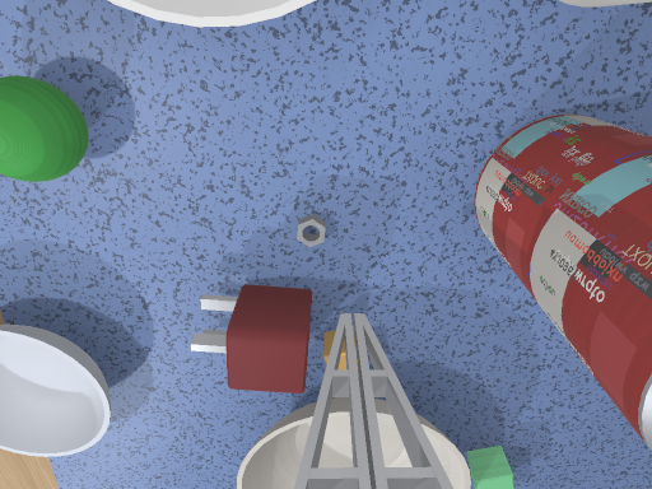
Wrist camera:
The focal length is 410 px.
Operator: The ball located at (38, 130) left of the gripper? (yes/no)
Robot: Yes
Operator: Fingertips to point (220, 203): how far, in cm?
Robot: About 9.3 cm
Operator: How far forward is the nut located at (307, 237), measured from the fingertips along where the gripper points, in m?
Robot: About 0.068 m
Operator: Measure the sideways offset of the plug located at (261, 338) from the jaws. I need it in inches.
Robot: Left 1.4 in
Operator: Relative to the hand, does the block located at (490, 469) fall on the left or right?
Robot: Right
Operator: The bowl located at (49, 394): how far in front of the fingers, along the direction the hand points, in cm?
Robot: About 7.0 cm
